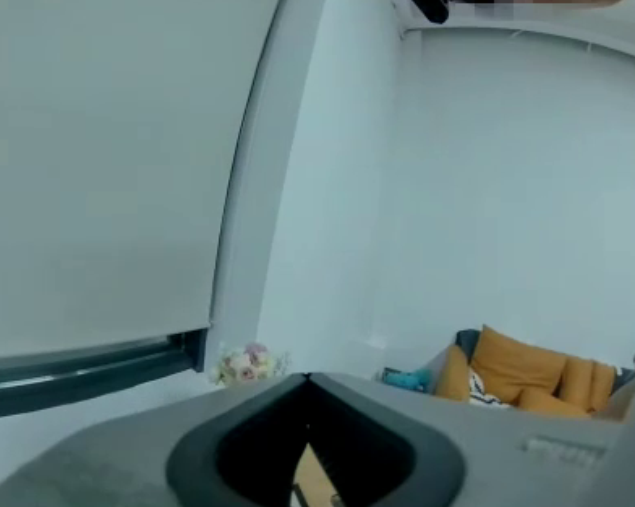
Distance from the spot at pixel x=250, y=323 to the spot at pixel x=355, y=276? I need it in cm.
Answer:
71.2 cm
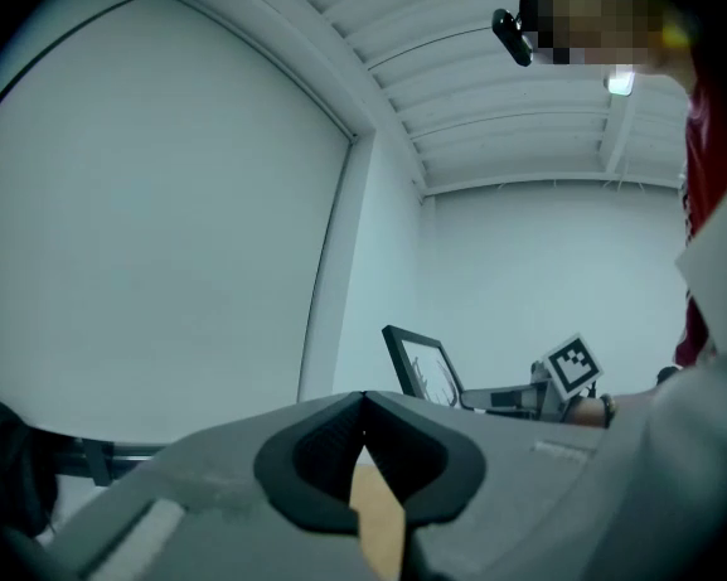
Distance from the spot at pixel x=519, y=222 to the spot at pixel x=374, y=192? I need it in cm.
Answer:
140.9 cm
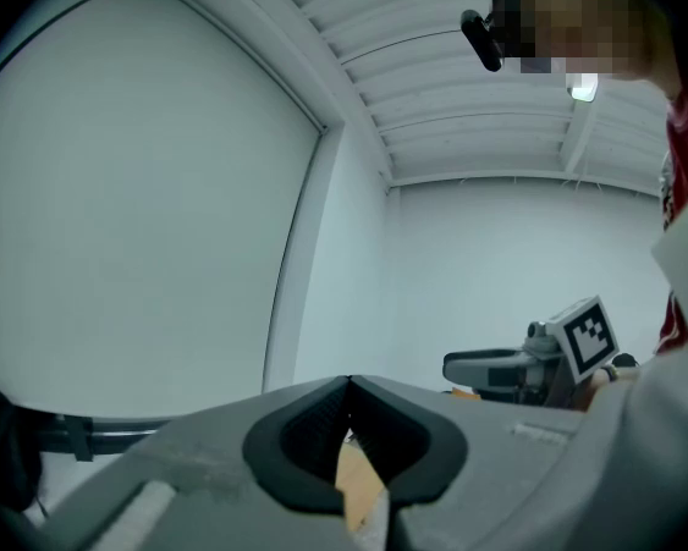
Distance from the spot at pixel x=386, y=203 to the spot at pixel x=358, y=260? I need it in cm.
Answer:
102.4 cm
